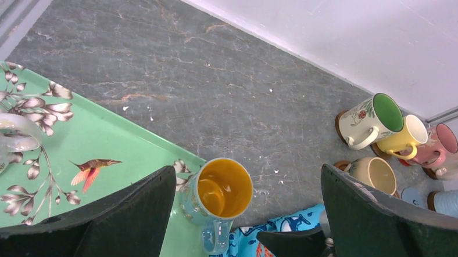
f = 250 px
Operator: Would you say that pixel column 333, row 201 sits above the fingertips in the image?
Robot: No.
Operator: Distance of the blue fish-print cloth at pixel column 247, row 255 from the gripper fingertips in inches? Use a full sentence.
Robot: The gap from the gripper tips to the blue fish-print cloth is around 12.3 inches.
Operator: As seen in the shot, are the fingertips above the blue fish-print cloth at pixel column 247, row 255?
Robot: Yes.
